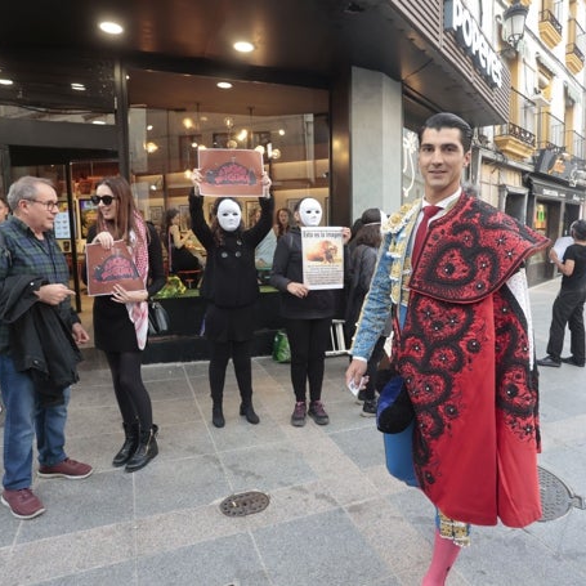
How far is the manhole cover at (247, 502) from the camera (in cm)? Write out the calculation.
Edges: (219, 509), (270, 498)
Real span ≈ 32.6 cm
Apparent span = √((270 − 219)² + (509 − 498)²) = 52 px
Focal length ≈ 490 px
Depth = focal length × real span ÷ apparent span = 490 × 32.6 ÷ 52 = 307.2 cm
